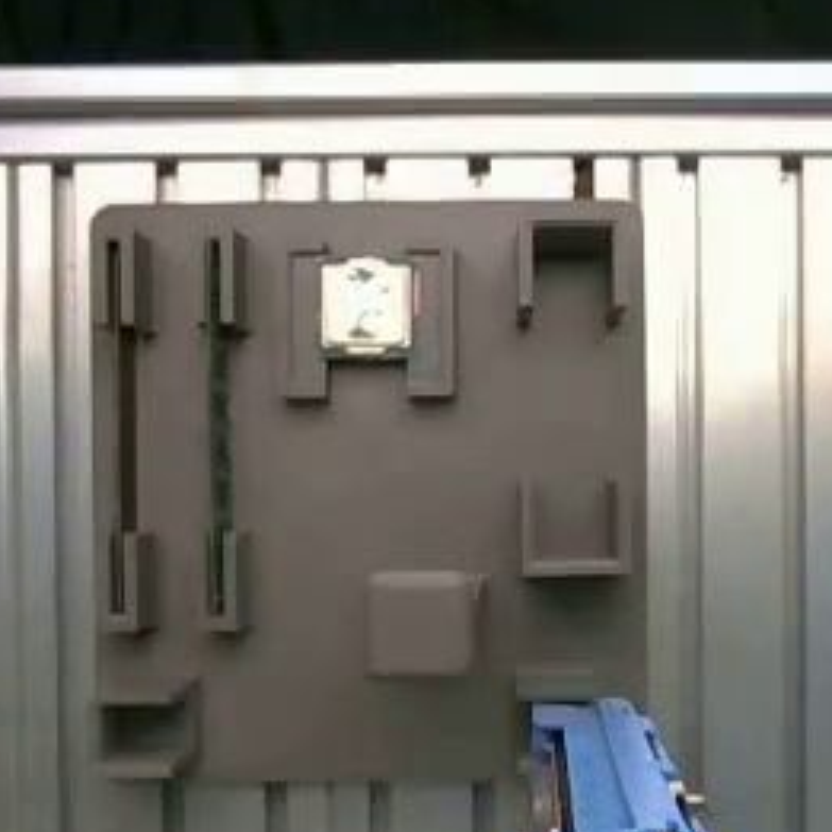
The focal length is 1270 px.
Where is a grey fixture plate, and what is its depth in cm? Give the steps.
Pixel: (368, 492)
Endpoints: (362, 202), (379, 795)
Size in the image = √((379 - 362)² + (795 - 202)²) = 593 px
True size ≈ 22.4 cm
Depth = focal length × true size / size in the image = 1270 × 22.4 / 593 = 48.0 cm
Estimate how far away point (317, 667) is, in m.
0.475
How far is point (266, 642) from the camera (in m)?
0.474
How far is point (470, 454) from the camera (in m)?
0.473
